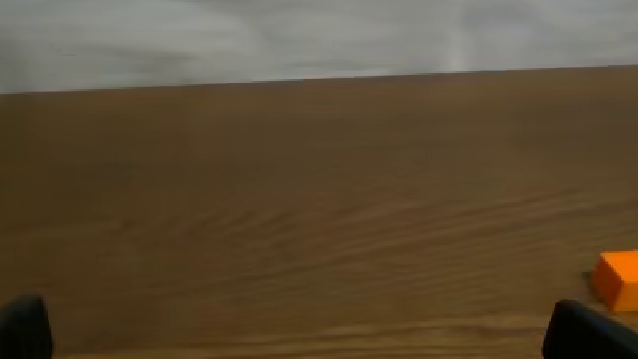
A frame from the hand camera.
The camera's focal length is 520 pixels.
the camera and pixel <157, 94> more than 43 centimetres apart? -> Yes
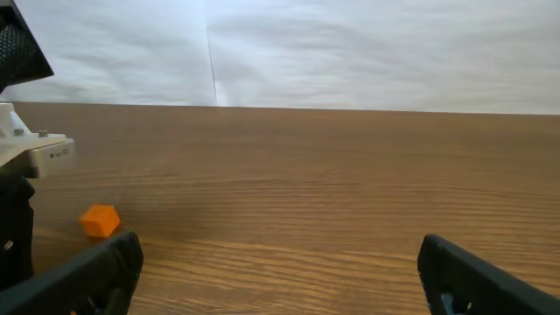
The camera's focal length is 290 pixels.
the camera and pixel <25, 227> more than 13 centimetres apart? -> Yes
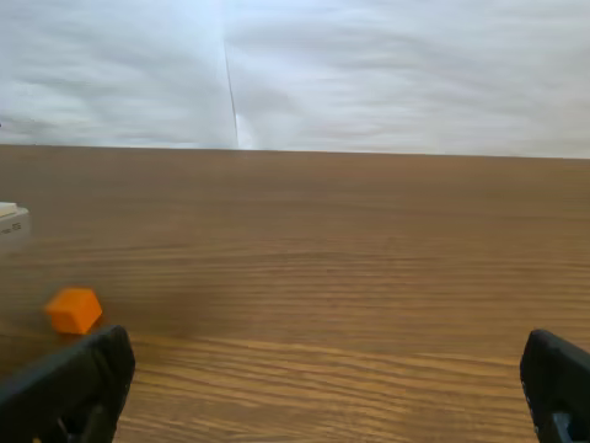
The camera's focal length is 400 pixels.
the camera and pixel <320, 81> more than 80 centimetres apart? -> No
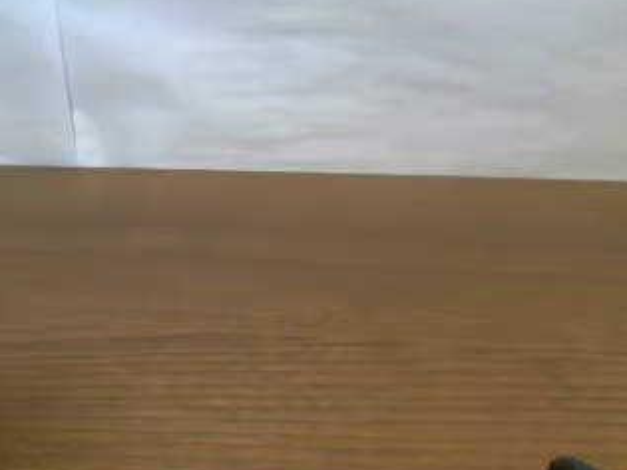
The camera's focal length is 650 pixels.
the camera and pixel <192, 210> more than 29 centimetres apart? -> Yes
